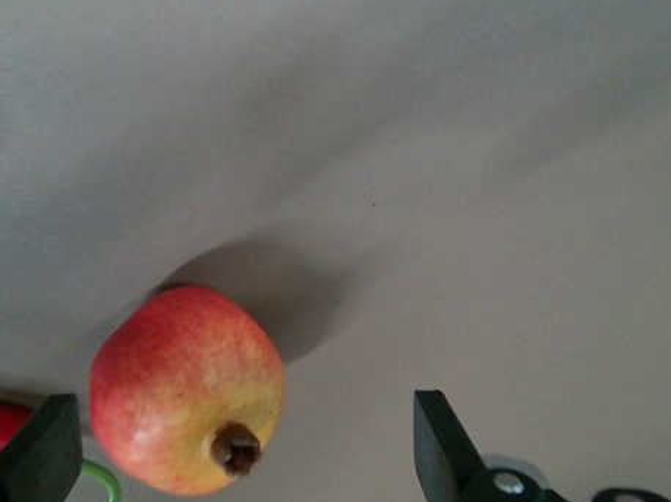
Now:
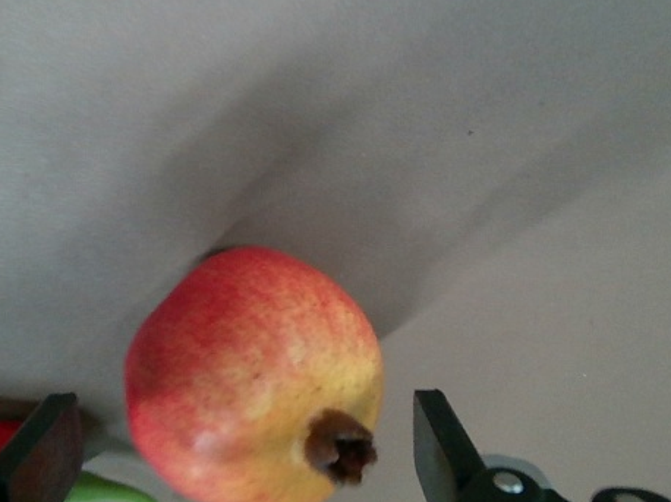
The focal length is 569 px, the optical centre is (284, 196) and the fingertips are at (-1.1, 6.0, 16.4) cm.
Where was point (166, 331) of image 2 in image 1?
[121, 352]
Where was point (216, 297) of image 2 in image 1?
[159, 331]
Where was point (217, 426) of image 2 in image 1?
[149, 428]
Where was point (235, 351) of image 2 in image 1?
[166, 376]
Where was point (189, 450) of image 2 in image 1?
[129, 442]
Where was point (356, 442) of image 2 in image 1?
[246, 447]
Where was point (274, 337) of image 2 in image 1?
[195, 367]
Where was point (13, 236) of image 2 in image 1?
[11, 263]
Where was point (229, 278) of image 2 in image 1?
[171, 316]
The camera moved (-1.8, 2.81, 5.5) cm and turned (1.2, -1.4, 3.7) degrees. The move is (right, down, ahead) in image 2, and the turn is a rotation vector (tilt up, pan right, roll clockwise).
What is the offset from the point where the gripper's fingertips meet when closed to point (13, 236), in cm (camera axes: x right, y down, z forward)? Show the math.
Match in image 1: (11, 263)
Lens distortion: small
Without the rotation = (11, 263) rotated by (-1.2, 1.4, -3.7) degrees = (32, 291)
Shift in y = 291 − 236 = 55 px
Pixels from centre = 291 − 196 = 95 px
Depth = (focal length × move down − pixels from centre × move ahead) / shift = (569 × 2.81 − 95 × 5.5) / 55 = (1598.89 − 522.5) / 55 = 1076.39 / 55 = 19.6 cm
Right of the camera = (x − centre x) × depth / focal length = (13 − 284) × 19.6 / 569 = -9.3 cm
Down from the camera = (y − centre y) × depth / focal length = (236 − 196) × 19.6 / 569 = 1.4 cm
Offset = (right, down, depth) − fingertips = (-9.3, 1.4, 19.6) − (-1.1, 6.0, 16.4) = (-8.2, -4.6, 3.2) cm
Would the fingertips close on that exact spot? no
